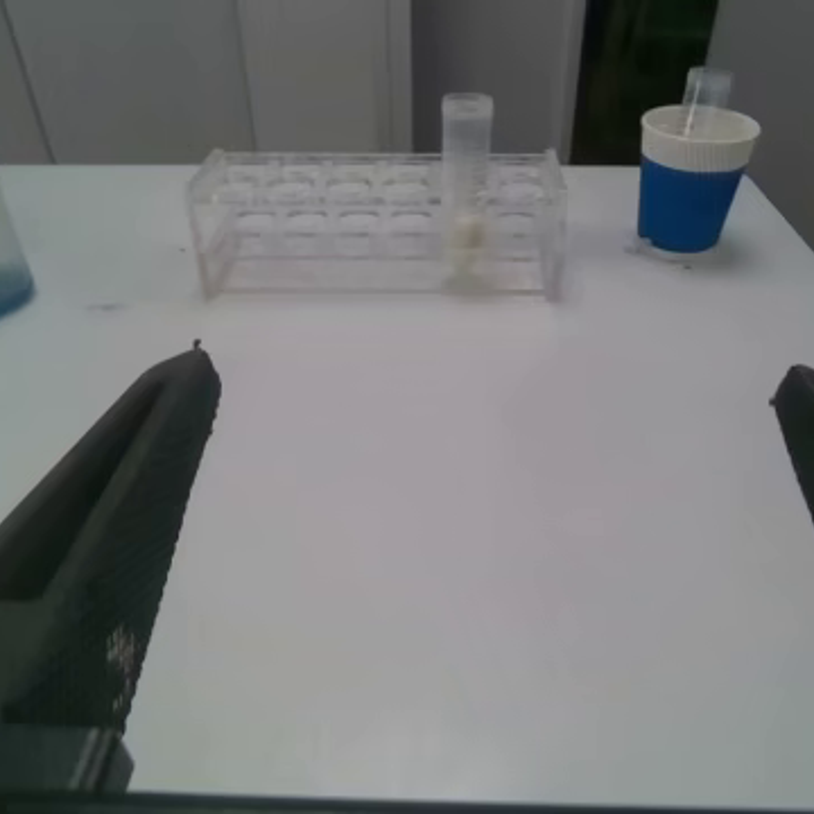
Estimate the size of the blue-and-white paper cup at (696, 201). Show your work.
Physical size ≈ 8.2 cm
Edge pixels: (694, 251), (700, 133)
Size in the image = √((700 - 694)² + (251 - 133)²) = 118 px
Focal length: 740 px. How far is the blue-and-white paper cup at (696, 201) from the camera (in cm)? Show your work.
Distance from the camera = focal length · physical size / size in the image = 740 · 8.2 / 118 = 51.4 cm
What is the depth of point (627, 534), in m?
0.325
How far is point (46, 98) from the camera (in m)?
1.331
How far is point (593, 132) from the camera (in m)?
2.584
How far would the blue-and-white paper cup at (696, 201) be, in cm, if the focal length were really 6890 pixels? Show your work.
Distance from the camera = focal length · physical size / size in the image = 6890 · 8.2 / 118 = 478.8 cm
